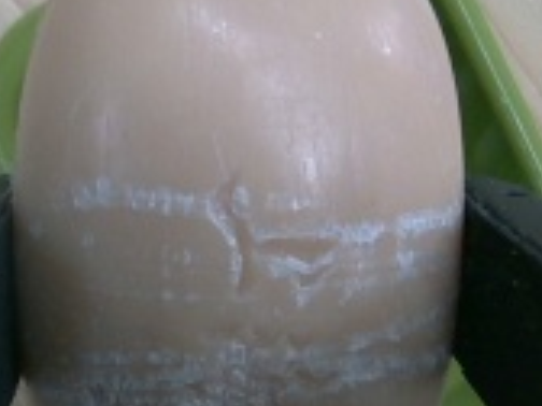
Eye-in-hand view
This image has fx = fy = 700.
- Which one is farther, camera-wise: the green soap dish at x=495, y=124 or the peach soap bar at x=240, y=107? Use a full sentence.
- Of the green soap dish at x=495, y=124 and the peach soap bar at x=240, y=107, the more remote from the camera is the green soap dish.
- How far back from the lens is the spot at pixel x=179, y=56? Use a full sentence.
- Looking through the camera, the spot at pixel x=179, y=56 is about 2.8 inches away.
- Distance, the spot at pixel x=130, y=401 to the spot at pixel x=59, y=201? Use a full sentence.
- Taking depth into account, the spot at pixel x=130, y=401 and the spot at pixel x=59, y=201 are 0.9 inches apart.
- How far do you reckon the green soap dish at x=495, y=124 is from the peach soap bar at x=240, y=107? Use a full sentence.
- The straight-line distance between the green soap dish at x=495, y=124 and the peach soap bar at x=240, y=107 is 3.6 inches.
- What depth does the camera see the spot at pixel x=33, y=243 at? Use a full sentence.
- From the lens, the spot at pixel x=33, y=243 is about 3.1 inches away.
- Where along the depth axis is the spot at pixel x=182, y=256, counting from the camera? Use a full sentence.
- The distance from the camera to the spot at pixel x=182, y=256 is 2.8 inches.
